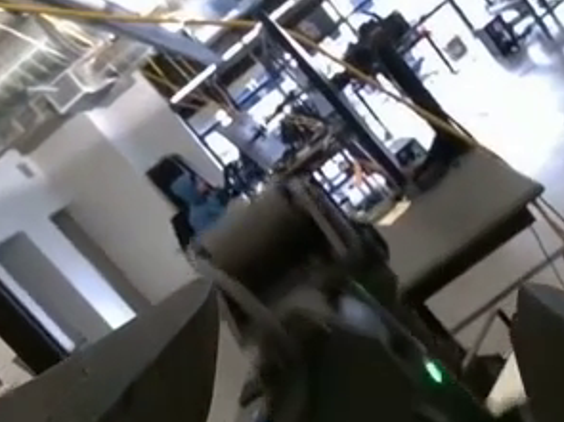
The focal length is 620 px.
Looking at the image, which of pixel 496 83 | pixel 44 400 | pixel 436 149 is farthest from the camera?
pixel 496 83

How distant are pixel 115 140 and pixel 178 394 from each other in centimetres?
555.1

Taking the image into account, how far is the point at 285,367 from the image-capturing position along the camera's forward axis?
0.905 ft

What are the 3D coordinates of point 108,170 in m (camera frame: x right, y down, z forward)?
(-1.492, -0.347, 5.422)

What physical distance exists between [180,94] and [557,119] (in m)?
2.96

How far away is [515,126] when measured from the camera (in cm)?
468.0

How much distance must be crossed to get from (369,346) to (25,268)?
533.1cm

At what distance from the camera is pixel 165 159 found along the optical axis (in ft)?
17.42

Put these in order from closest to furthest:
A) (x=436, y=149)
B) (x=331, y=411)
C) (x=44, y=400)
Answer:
(x=44, y=400) → (x=331, y=411) → (x=436, y=149)

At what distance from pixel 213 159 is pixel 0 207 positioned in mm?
1752

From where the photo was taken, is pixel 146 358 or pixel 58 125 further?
pixel 58 125

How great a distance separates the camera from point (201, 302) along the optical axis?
9.5 cm

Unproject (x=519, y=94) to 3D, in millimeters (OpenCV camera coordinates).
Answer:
(1993, -977, 5064)

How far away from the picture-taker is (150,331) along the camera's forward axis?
0.279 ft

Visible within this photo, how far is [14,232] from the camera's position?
5149 mm

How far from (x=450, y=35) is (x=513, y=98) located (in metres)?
0.75

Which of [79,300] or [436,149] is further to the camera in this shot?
[79,300]

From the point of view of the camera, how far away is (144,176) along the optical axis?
5420mm

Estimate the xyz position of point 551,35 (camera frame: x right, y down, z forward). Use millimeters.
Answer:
(2287, -1488, 5076)

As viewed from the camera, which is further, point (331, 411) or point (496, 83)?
point (496, 83)

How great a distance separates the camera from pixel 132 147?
5404 mm

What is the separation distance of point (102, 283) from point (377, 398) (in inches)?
209.78

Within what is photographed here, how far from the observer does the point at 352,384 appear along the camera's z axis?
0.28 meters
